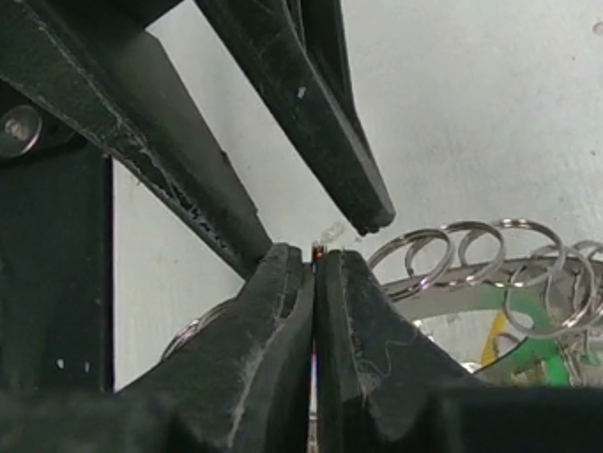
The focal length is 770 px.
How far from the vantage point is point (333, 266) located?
0.425 ft

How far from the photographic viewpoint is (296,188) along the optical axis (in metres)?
0.346

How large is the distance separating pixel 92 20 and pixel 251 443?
10.3cm

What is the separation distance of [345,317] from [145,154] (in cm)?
5.5

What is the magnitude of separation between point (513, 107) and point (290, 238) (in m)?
0.111

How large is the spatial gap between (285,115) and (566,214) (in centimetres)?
19.4

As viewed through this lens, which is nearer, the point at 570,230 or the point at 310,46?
the point at 310,46

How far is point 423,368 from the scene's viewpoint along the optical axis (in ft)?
0.289

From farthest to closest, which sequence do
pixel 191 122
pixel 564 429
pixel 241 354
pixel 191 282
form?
pixel 191 282
pixel 191 122
pixel 241 354
pixel 564 429

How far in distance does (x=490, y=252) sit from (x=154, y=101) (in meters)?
0.194

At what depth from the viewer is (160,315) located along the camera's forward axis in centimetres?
35.0

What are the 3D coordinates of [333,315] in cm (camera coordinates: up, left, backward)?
(-1.2, -0.5, -10.8)

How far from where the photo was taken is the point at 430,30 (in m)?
0.348

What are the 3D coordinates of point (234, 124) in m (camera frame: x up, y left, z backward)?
(0.049, 0.032, -0.370)

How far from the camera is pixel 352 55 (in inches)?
14.14

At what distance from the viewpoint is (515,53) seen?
330mm

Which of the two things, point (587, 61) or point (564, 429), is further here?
point (587, 61)

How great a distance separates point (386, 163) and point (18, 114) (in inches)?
8.14

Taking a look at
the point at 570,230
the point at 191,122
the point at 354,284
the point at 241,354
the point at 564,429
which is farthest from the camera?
the point at 570,230

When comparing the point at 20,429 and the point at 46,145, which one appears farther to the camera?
the point at 46,145

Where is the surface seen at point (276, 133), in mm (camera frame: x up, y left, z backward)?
(44, 11, -360)

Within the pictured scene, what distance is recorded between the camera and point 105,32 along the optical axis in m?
0.150

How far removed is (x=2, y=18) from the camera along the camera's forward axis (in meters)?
0.130
